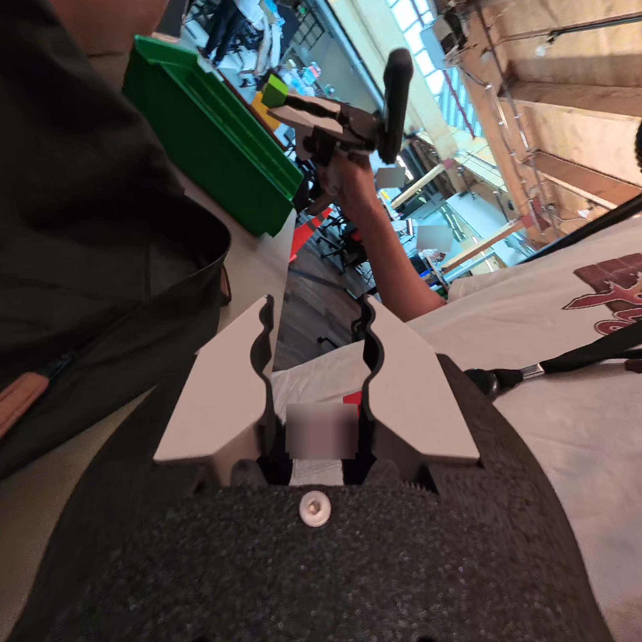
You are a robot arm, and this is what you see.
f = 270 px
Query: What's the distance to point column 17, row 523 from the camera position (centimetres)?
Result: I'd estimate 14.9 centimetres.
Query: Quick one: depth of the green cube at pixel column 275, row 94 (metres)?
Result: Roughly 0.343 metres from the viewpoint.
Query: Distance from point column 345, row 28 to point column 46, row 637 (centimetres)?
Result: About 660.5 centimetres.
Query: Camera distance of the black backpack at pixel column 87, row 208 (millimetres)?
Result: I'd say 222 millimetres.
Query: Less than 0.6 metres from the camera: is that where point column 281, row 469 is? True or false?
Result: True.
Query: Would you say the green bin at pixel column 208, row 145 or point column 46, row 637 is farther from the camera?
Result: The farther one is the green bin at pixel column 208, row 145.
